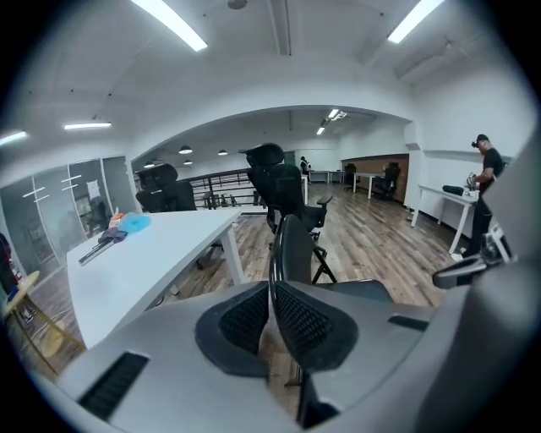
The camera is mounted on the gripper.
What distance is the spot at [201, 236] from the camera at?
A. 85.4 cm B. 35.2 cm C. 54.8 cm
B
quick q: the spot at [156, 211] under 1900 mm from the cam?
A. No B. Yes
B
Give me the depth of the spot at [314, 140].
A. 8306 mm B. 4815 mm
B
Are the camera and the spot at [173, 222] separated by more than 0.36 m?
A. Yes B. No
A
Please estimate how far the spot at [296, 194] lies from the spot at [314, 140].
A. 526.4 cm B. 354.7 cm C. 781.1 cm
A
